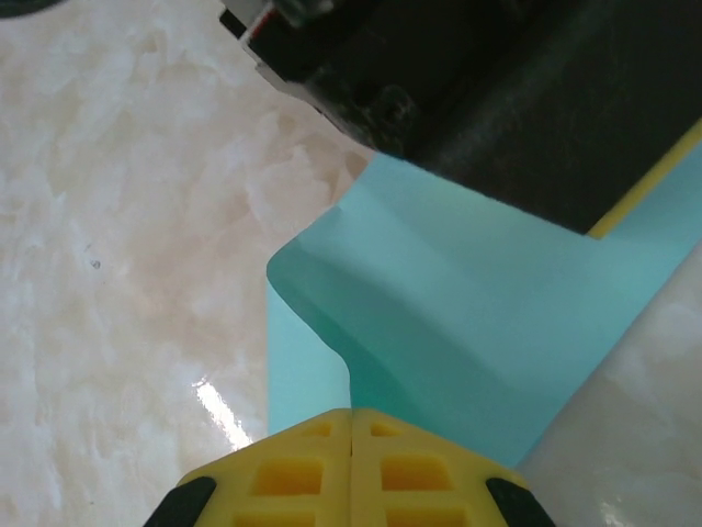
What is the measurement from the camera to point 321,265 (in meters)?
0.150

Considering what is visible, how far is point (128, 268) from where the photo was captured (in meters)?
0.177

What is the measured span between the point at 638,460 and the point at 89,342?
193mm

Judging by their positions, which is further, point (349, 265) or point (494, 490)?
point (349, 265)

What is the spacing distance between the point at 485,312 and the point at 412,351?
2.5 centimetres

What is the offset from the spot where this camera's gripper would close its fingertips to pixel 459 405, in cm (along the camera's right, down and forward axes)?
(3.1, 0.5, 3.4)

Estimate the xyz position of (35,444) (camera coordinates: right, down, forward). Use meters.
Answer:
(-0.126, 0.070, 0.170)

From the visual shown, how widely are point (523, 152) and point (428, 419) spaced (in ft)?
0.302

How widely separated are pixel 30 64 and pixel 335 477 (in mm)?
280

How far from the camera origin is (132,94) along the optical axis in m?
0.202

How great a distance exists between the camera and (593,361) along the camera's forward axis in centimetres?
11.9

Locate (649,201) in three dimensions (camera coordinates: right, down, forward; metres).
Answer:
(0.086, -0.019, 0.123)

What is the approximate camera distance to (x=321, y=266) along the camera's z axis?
150 millimetres

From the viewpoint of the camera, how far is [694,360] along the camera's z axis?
0.112 metres

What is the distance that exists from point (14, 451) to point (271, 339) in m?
0.120

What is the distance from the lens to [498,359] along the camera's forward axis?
0.414 ft

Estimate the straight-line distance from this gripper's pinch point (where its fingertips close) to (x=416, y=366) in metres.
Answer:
0.044

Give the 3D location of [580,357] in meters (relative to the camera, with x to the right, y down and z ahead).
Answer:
(0.064, 0.025, 0.120)

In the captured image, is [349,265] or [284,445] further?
[349,265]

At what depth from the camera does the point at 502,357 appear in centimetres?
12.6

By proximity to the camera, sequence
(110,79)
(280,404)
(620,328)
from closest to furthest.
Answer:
(620,328)
(280,404)
(110,79)

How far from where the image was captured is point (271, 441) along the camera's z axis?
7.5 cm

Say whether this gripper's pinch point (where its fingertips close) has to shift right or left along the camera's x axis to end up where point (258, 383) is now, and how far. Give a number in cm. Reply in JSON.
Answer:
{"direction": "left", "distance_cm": 3.3}

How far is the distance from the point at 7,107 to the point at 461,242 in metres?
0.251

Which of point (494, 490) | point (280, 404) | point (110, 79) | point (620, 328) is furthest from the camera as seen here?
point (110, 79)

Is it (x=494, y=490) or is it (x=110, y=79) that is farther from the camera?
(x=110, y=79)

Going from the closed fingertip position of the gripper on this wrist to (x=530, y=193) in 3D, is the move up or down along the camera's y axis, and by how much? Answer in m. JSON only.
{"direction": "up", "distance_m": 0.046}
